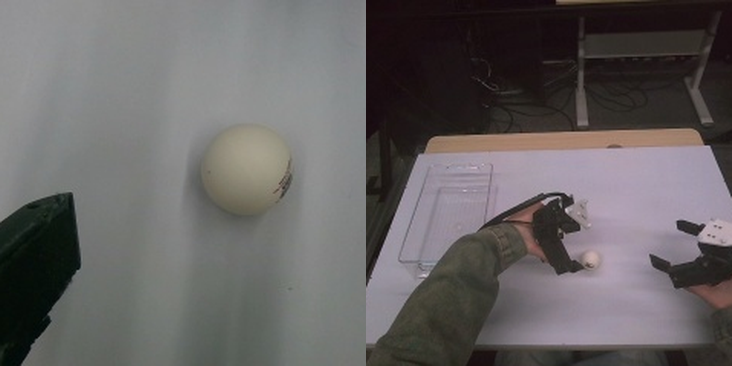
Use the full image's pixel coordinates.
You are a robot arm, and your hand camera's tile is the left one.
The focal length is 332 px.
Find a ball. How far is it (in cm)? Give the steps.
Position in the image: (247, 168)
Edges: (200, 171), (292, 171)
Size in the image = 292 - 200 = 92 px
True size ≈ 3.9 cm
Depth = focal length · true size / size in the image = 332 · 3.9 / 92 = 14.1 cm
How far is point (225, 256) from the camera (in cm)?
16.5
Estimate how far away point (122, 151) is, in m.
0.178
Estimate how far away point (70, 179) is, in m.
0.177
